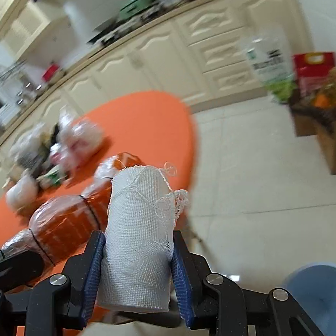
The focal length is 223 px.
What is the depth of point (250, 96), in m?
1.357
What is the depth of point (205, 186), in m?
1.130
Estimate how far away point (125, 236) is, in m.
0.110
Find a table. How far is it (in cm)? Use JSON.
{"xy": [155, 123], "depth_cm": 33.5}
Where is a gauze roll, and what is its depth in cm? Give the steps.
Location: (140, 235)
Edges: (104, 233), (173, 245)
Size in pixels = √((173 − 104)² + (245 − 233)²) = 70 px
Real size ≈ 3.8 cm
Depth = focal length × real size / size in pixels = 223 × 3.8 / 70 = 12.1 cm
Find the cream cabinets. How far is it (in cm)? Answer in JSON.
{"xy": [173, 53], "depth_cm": 133.9}
